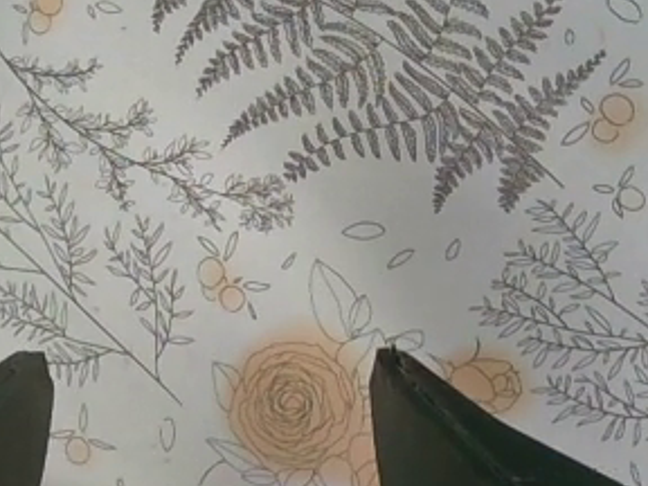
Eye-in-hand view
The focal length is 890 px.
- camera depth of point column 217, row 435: 27.7 centimetres
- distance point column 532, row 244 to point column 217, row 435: 11.2 centimetres
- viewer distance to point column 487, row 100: 25.6 centimetres
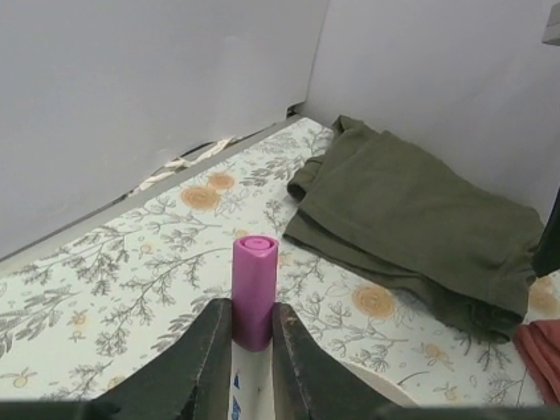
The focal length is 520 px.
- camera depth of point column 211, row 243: 48.3 centimetres
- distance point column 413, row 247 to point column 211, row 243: 18.9 centimetres
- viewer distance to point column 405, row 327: 44.9 centimetres
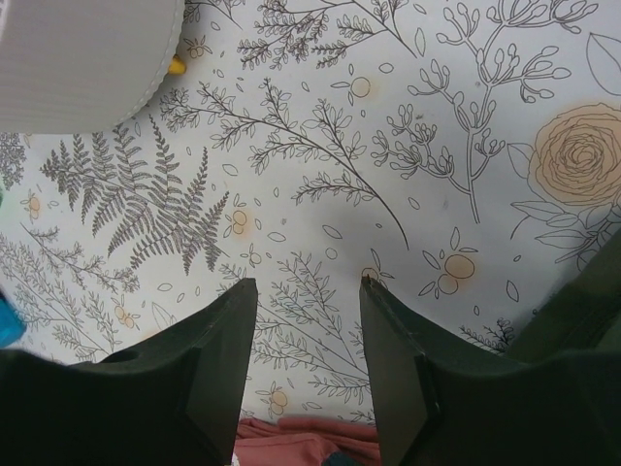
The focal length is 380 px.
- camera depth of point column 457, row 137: 16.4 centimetres
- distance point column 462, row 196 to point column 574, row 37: 7.1 centimetres
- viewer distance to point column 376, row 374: 11.2 centimetres
